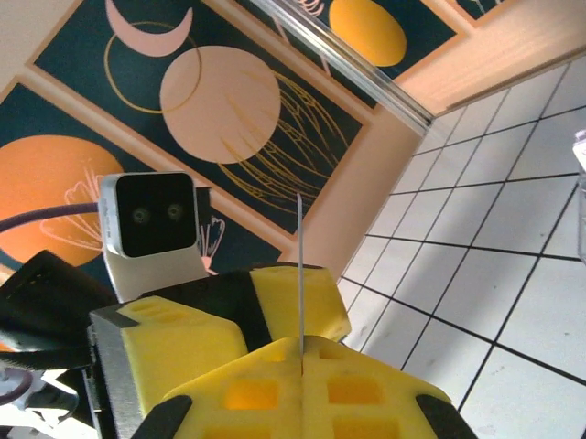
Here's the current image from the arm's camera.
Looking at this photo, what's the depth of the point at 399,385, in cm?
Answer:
6.5 cm
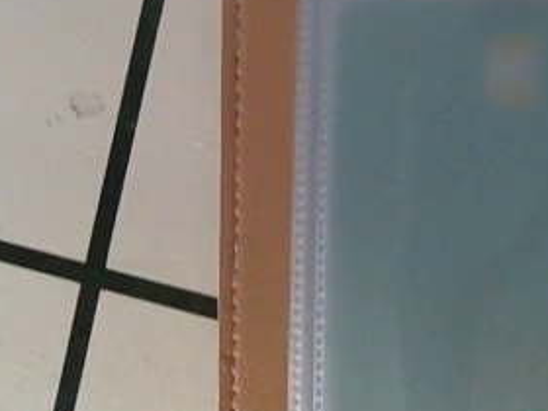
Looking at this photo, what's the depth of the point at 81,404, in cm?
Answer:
14.2 cm
